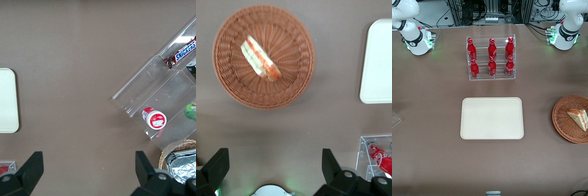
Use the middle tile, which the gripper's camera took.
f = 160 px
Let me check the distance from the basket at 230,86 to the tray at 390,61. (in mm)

The distance is about 515 millimeters.

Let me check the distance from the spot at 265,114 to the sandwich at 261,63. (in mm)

The distance is about 219 millimeters.

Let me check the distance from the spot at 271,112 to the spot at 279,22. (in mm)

The distance is about 288 millimeters.

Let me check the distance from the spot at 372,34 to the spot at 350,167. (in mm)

The distance is about 512 millimeters.

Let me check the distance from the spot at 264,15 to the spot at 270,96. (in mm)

The distance is about 236 millimeters.

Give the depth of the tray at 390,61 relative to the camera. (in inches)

20.6 inches or so.

